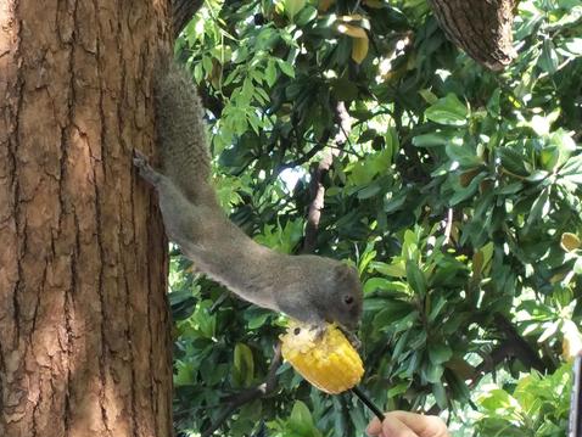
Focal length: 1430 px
the piece of corn near column 323, row 358 observed depth: 1.2 m
the squirrel near column 225, row 239 z-depth: 1.3 m
dist the squirrel near column 225, row 239 to the piece of corn near column 323, row 358: 0.2 m
